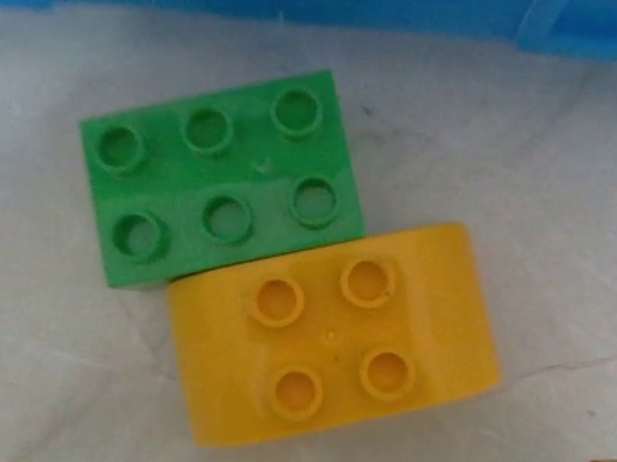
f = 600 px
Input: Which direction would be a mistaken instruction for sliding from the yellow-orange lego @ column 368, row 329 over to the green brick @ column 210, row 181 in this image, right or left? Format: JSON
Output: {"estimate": "right"}
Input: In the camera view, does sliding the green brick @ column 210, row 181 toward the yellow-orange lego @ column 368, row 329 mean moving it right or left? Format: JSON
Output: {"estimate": "right"}
